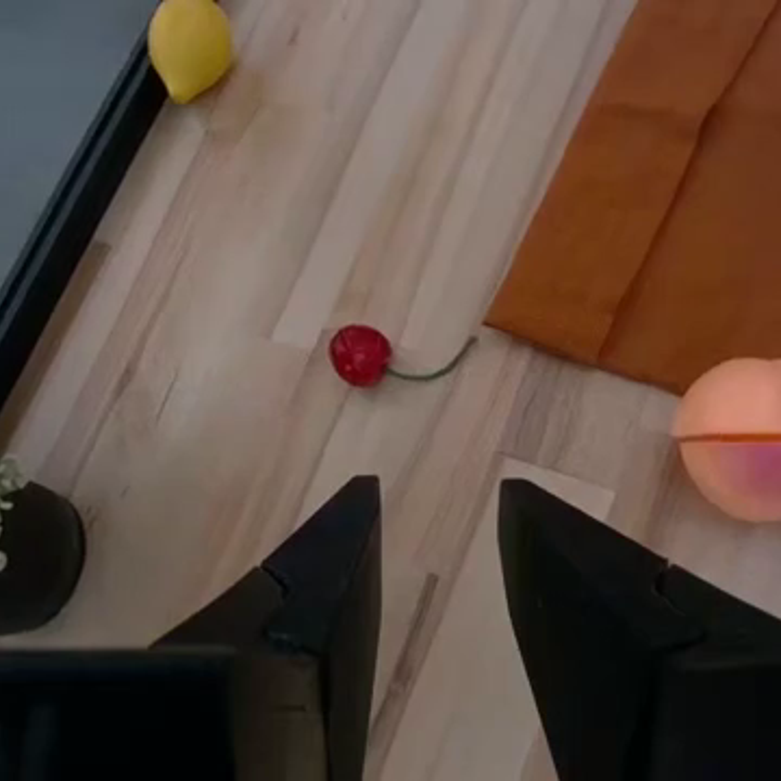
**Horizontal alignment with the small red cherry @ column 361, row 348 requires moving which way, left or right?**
left

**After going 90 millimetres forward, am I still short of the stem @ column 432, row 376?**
yes

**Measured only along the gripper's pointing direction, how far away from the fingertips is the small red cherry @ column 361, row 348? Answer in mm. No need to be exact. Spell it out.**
one hundred seventy-nine millimetres

